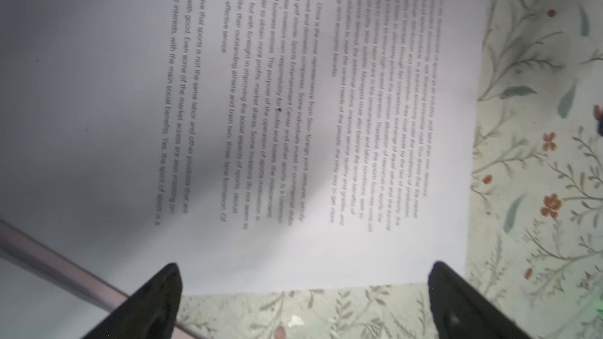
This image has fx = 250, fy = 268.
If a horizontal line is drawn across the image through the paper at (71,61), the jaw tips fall below it.
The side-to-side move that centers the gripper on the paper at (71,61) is 11.1cm left.
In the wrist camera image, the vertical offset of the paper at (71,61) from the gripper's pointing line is 6.2cm up.
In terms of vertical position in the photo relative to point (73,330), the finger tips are further up.
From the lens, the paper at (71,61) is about 12.2cm away.
